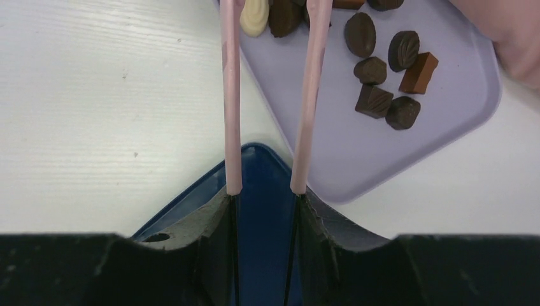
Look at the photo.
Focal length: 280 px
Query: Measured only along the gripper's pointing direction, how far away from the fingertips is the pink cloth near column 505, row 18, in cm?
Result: about 14 cm
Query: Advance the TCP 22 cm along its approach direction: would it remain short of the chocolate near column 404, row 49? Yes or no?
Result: no
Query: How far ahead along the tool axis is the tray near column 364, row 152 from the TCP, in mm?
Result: about 91 mm
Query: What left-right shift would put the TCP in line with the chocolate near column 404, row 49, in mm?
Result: right: 122 mm
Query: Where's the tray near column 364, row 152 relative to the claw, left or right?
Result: right
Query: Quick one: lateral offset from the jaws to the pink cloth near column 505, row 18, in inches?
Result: right: 8 in
